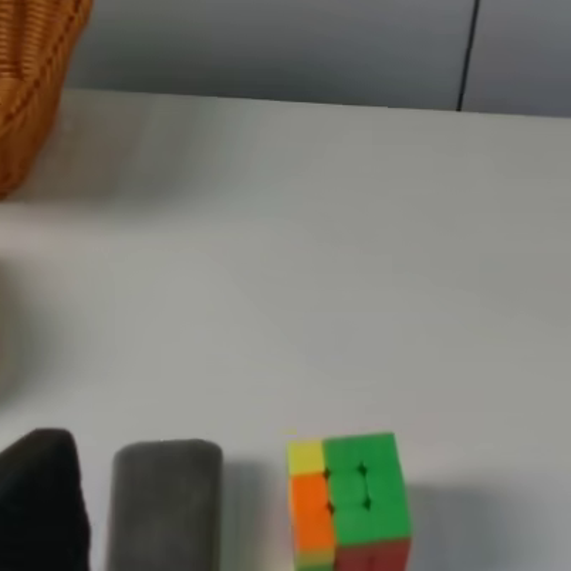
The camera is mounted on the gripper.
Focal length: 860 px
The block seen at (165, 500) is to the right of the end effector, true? no
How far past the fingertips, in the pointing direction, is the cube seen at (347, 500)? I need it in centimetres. 20.0 cm
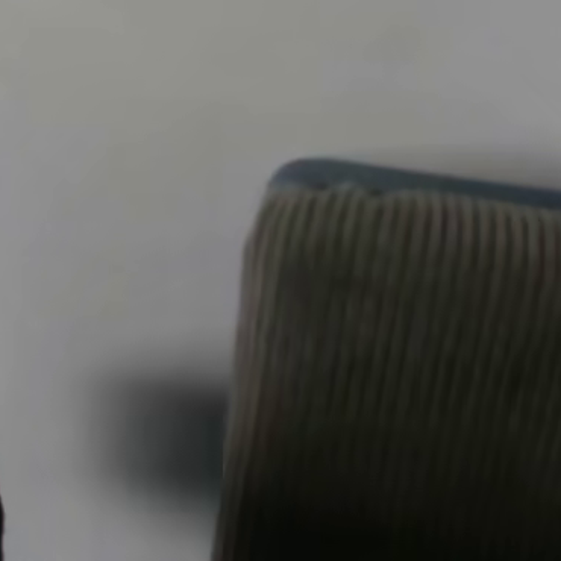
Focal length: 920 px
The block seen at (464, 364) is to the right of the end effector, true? yes
